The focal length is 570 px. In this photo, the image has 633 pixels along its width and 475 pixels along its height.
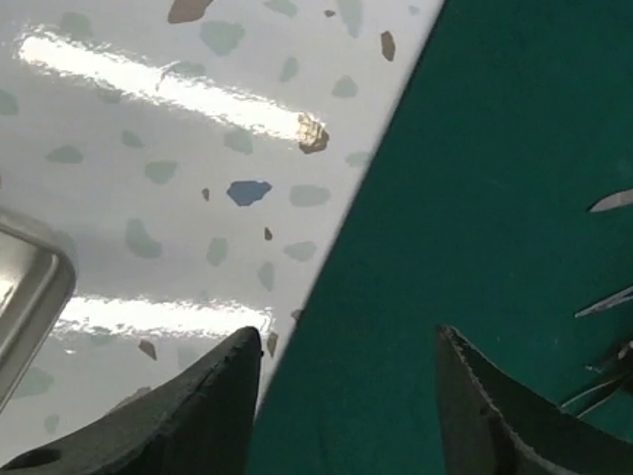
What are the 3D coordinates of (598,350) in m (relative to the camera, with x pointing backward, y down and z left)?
(-0.431, 0.090, -0.225)

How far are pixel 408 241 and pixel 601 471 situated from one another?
9.63 inches

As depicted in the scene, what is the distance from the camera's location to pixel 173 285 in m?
0.240

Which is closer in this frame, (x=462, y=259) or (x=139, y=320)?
(x=139, y=320)

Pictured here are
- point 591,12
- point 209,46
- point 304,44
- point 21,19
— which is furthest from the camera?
point 591,12

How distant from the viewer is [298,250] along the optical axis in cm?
26.7

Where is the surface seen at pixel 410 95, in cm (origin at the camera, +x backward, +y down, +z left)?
(-27.8, -7.0, -4.6)

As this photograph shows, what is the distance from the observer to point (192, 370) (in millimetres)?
115

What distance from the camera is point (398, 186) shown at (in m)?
0.287

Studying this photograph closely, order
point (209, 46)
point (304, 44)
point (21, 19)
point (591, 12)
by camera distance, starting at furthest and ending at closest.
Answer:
point (591, 12), point (304, 44), point (209, 46), point (21, 19)

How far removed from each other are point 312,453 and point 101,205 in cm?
16.6

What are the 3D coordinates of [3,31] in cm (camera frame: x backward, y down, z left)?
(-19.1, -6.5, 9.9)

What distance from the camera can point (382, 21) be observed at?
0.860ft

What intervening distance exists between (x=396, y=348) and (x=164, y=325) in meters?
0.131

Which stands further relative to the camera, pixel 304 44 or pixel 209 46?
pixel 304 44

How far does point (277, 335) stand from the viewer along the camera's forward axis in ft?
0.890

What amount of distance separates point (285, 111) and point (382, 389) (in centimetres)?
16.1

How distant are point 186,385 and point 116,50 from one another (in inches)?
5.76

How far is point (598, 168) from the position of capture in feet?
1.237

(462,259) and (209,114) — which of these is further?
(462,259)

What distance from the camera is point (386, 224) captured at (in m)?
0.289

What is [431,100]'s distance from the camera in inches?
11.25

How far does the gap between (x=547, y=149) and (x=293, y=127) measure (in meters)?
0.179
